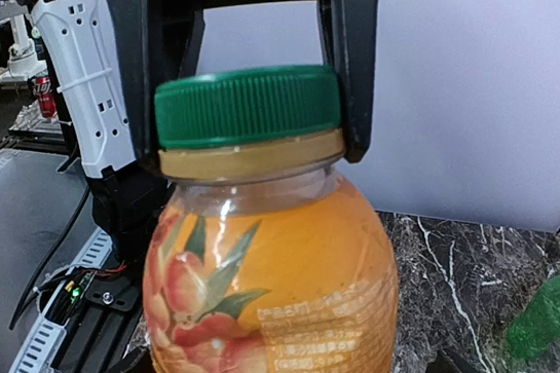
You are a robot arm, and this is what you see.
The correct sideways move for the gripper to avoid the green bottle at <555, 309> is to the left.
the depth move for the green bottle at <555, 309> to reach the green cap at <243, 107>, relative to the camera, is closer
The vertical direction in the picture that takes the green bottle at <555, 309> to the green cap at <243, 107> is up.
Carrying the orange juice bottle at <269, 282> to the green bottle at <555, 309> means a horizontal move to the right in the frame.
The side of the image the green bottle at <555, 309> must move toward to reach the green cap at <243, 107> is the left.
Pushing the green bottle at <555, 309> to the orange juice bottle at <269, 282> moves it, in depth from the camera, closer
